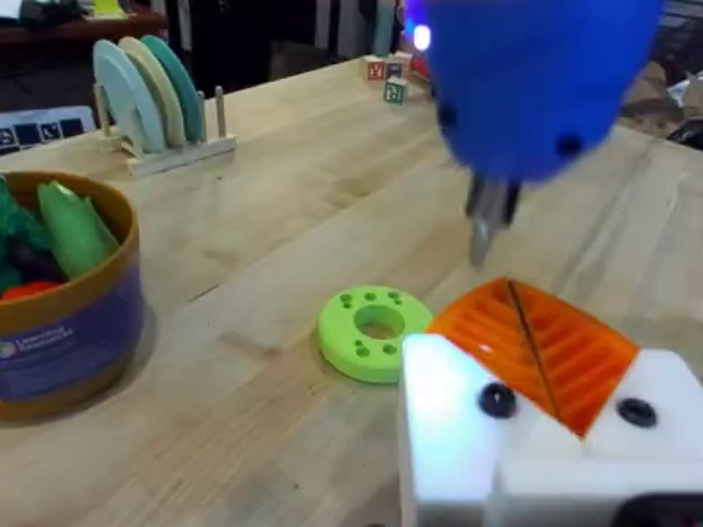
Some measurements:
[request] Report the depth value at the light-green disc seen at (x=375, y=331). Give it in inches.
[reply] Close to 15.9 inches.
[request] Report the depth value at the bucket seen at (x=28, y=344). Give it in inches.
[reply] Close to 11.0 inches.
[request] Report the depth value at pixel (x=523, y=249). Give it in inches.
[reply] Close to 20.7 inches.
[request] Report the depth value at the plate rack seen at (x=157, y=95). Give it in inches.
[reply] Close to 21.3 inches.
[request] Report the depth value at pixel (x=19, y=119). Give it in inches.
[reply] Close to 54.5 inches.
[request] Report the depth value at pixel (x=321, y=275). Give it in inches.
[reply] Close to 18.1 inches.
